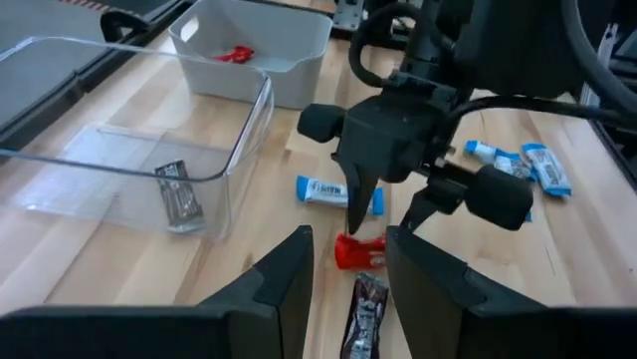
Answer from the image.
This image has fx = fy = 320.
Question: remaining TCP advance to the blue-and-white candy at (328, 189)?
Answer: 0.222 m

Question: What's the horizontal offset of the blue-and-white candy at (328, 189) from the tool tip in this view?
Answer: 0.003 m to the left

